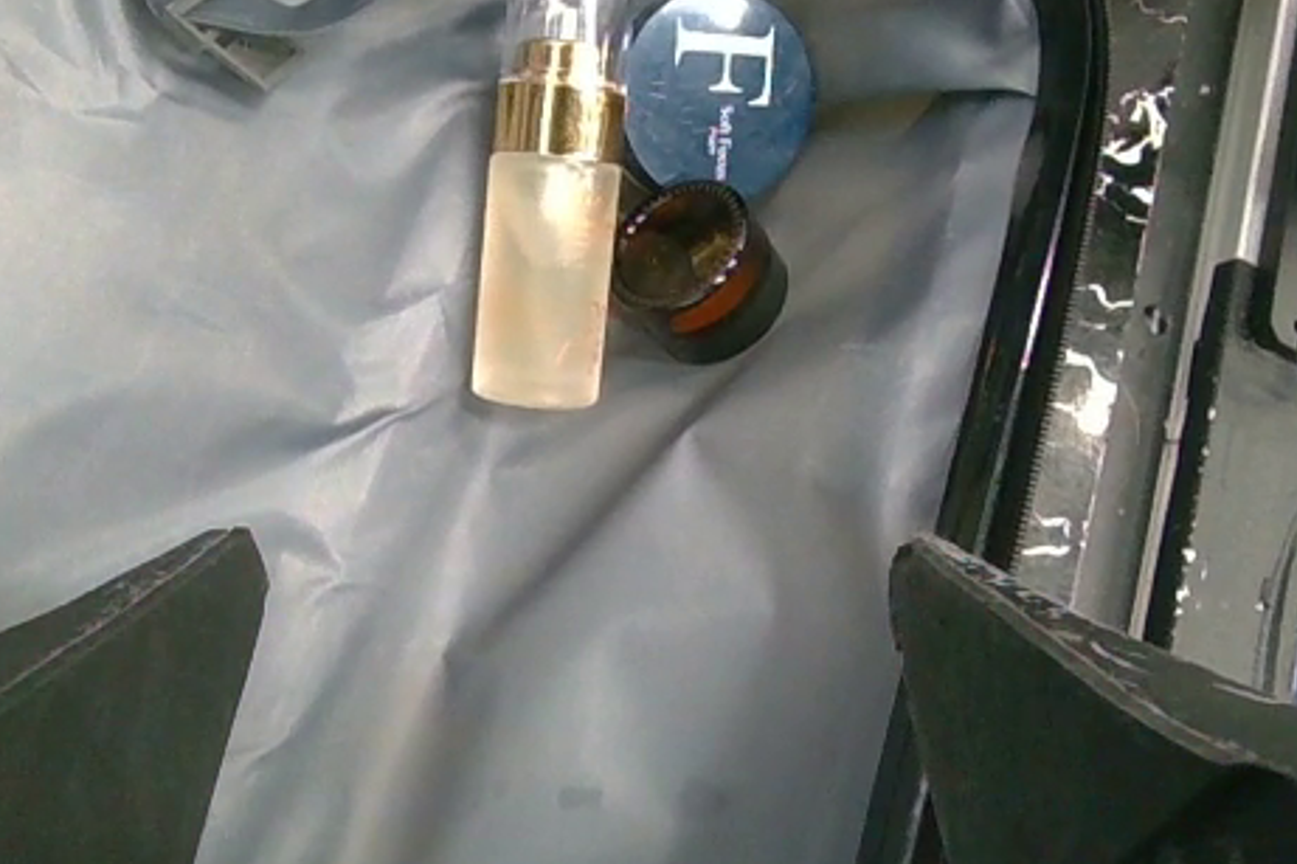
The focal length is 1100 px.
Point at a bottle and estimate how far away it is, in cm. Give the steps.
Pixel: (558, 130)
Edge pixels: (487, 181), (618, 191)
Span in pixels = sqrt((618 - 487)^2 + (191 - 181)^2) = 131 px
True span: about 3.7 cm
Distance = focal length * true span / span in pixels = 1100 * 3.7 / 131 = 31.1 cm
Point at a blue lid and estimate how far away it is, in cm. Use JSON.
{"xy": [721, 85], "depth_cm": 32.6}
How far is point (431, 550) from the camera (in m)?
0.307
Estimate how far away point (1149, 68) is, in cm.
43.9
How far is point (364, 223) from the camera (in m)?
0.309
